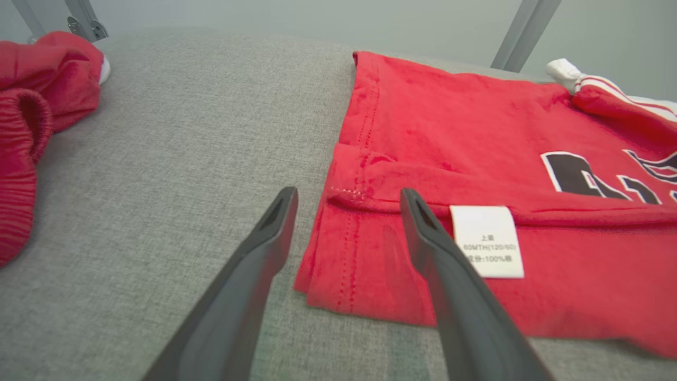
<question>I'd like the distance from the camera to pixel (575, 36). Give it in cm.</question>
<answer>The depth is 51.1 centimetres.</answer>
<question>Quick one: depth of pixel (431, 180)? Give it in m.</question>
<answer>About 0.130 metres from the camera.</answer>
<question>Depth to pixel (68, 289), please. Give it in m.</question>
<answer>That's 0.101 metres.</answer>
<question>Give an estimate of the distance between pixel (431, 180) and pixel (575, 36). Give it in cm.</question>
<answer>It's about 66.1 centimetres.</answer>
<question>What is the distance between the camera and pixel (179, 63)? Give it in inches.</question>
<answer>Pixel (179, 63) sits about 9.0 inches away.</answer>
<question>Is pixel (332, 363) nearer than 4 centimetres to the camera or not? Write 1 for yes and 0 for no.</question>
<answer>0</answer>
